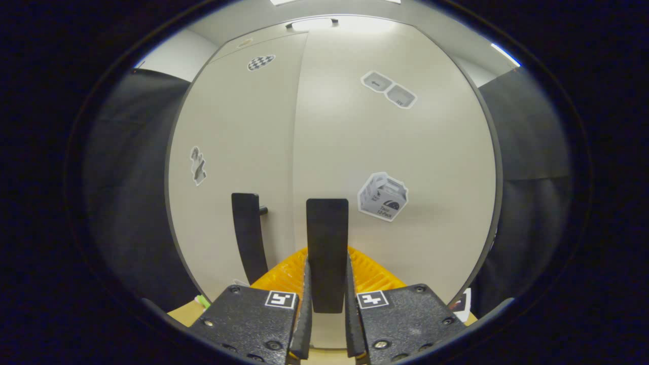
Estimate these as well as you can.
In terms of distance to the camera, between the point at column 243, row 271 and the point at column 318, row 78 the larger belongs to the point at column 243, row 271.
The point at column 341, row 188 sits 15.6 centimeters from the camera.
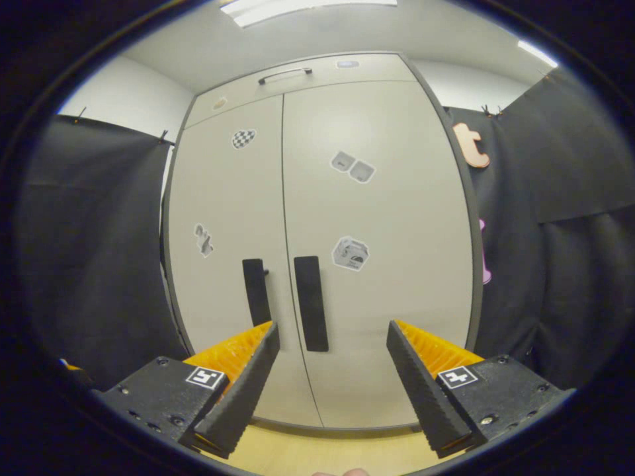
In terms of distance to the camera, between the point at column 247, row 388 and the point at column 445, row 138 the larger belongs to the point at column 445, row 138.
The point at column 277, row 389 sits 30.2 centimeters from the camera.
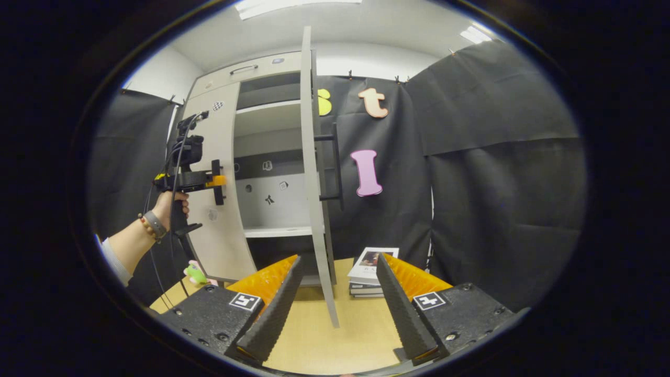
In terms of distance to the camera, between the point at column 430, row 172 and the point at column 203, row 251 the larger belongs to the point at column 430, row 172.
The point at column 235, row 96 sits 40.3 centimeters from the camera.
